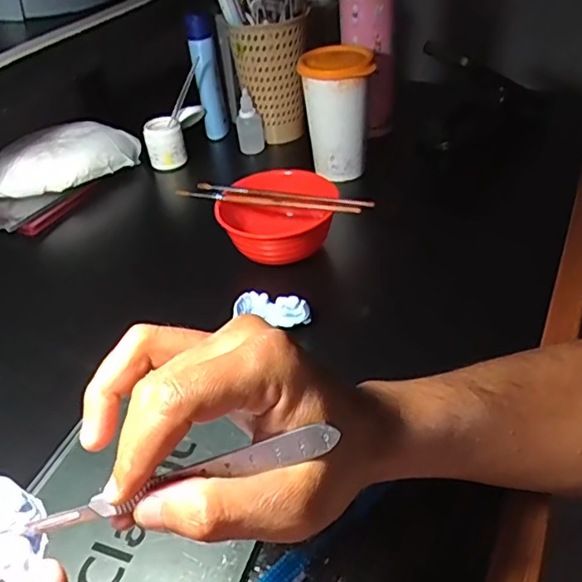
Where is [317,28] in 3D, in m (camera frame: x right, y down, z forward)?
(0.035, -0.338, 0.736)

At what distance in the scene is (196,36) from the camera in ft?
2.234

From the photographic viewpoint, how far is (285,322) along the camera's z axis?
451 millimetres

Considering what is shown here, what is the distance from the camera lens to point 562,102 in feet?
2.284

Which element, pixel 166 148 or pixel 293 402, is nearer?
pixel 293 402

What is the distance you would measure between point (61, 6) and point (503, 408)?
1.852 feet

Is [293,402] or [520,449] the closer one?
[293,402]

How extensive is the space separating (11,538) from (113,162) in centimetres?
51.5

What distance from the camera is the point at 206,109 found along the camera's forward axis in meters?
0.722

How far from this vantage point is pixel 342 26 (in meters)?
0.655

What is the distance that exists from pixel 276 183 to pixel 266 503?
38.4 centimetres

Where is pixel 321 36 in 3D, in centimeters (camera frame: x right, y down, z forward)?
(3.9, -33.0, 73.9)

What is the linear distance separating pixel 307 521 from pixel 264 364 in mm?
62

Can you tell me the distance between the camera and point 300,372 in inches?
9.00

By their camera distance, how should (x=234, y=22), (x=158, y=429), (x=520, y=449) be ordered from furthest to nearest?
(x=234, y=22) → (x=520, y=449) → (x=158, y=429)

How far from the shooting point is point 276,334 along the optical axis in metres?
0.230

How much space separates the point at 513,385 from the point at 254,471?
150 millimetres

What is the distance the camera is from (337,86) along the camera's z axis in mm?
549

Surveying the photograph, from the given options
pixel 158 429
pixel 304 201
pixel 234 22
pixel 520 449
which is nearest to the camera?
pixel 158 429

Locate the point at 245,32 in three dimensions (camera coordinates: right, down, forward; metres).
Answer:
(-0.050, -0.286, 0.633)

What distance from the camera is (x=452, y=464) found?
0.282 meters

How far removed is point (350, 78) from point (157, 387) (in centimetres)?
42.2
